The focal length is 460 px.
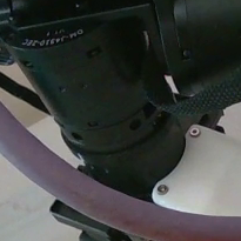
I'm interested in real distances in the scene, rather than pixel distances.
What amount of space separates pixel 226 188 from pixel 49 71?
0.104 meters

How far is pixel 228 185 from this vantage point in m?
0.231

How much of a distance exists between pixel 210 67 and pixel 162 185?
8.5cm

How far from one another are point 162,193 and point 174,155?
0.067ft

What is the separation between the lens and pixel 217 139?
250 mm

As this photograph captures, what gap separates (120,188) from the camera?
24.5 cm

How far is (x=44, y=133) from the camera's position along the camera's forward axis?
67.3 centimetres

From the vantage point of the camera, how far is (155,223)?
0.098 metres

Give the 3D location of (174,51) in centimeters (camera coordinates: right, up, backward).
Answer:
(2.1, 2.6, -17.7)

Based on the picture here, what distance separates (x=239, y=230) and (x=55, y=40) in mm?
113

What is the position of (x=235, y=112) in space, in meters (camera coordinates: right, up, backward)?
(0.136, 0.010, -0.539)

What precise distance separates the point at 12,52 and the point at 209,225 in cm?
12.5

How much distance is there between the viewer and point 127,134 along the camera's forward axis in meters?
0.218

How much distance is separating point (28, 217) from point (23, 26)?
1.173 ft

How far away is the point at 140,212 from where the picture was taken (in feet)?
0.326

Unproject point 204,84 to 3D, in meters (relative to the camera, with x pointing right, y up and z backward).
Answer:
(0.033, 0.014, -0.180)

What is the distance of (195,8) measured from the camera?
0.555ft

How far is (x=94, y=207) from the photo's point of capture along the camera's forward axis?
10.1 centimetres
